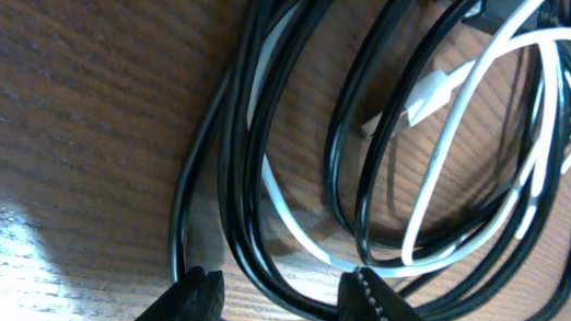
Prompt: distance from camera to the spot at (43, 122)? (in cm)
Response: ~6.5 cm

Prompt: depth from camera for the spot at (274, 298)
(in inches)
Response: ~4.2 in

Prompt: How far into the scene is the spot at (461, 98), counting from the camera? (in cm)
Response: ~9.4 cm

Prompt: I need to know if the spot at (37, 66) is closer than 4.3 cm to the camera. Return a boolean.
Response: false

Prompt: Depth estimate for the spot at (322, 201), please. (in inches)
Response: ~4.4 in

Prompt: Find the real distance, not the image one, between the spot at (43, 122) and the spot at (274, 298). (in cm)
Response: ~7.7 cm

